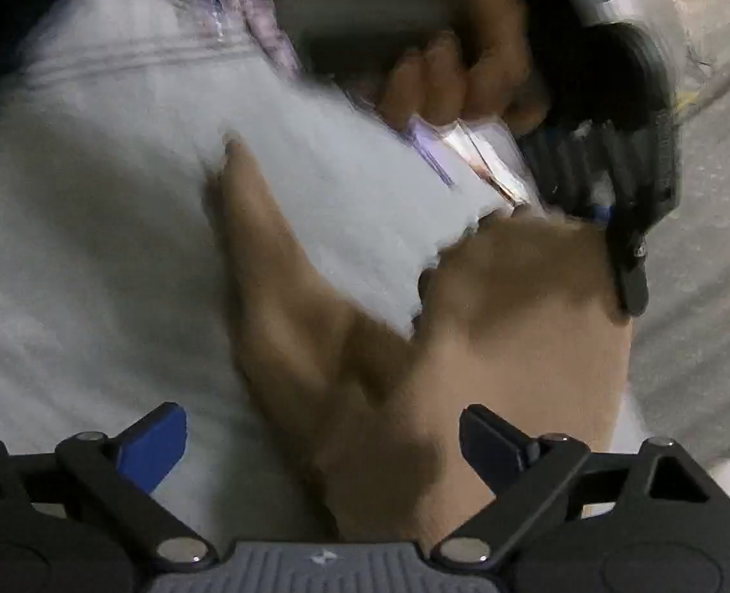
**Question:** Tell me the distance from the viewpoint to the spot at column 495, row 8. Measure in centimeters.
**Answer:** 17.7 cm.

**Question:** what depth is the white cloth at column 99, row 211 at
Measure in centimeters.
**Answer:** 23.5 cm.

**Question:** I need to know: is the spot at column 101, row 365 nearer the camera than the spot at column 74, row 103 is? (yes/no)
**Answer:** Yes.

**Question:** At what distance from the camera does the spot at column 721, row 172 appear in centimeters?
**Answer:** 237.4 cm.

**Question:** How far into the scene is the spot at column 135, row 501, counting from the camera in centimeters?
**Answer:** 6.5 cm.

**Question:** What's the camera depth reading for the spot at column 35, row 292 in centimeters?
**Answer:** 18.3 cm.

